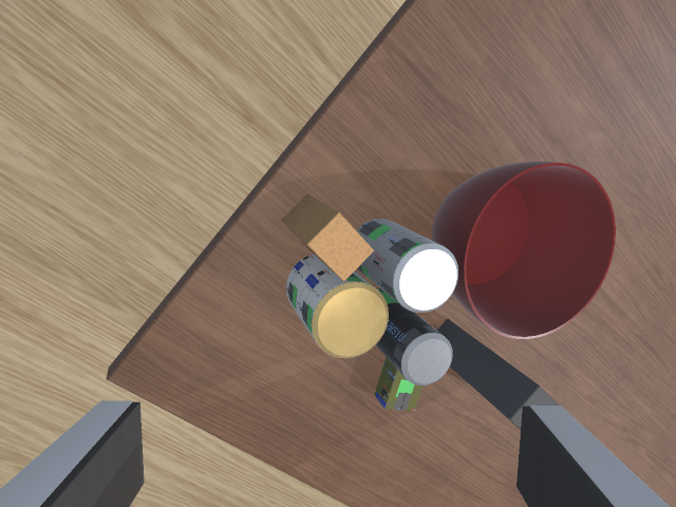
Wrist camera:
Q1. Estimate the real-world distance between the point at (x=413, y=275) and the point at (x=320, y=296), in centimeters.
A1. Around 8.5 centimetres

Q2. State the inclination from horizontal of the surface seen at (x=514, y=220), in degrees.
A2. Around 0°

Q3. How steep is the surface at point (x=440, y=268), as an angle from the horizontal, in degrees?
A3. Around 0°

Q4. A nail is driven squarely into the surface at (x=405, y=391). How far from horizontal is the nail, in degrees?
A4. Around 90°

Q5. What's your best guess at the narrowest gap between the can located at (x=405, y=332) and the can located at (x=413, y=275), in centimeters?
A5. Around 1.5 centimetres

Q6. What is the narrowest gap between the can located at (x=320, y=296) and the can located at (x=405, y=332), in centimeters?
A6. Around 1.3 centimetres

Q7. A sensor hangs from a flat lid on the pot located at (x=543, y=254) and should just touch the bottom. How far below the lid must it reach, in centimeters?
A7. Around 10.3 centimetres

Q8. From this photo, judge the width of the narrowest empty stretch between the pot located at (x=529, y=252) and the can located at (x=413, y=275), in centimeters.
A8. Around 1.0 centimetres

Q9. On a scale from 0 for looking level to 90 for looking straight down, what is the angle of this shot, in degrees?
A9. Around 66°

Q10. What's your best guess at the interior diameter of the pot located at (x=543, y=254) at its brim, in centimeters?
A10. Around 17.6 centimetres

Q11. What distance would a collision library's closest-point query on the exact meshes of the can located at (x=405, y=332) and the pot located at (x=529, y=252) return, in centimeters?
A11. Around 4.1 centimetres

